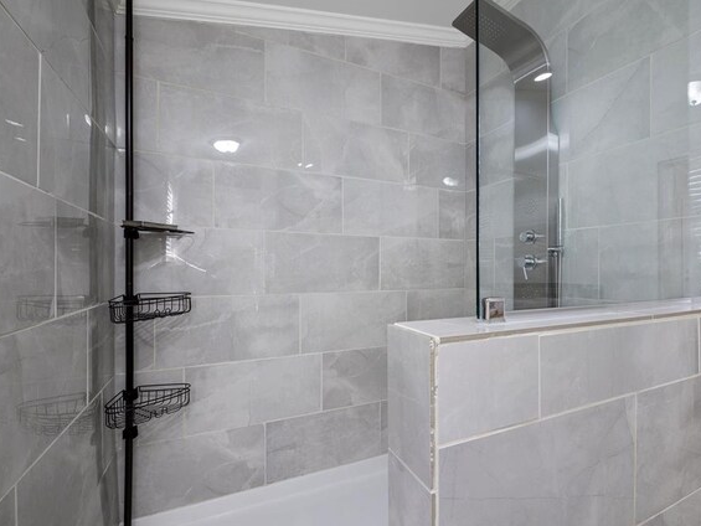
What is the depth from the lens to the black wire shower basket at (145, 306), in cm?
124.8
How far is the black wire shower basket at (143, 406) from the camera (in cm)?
126.4
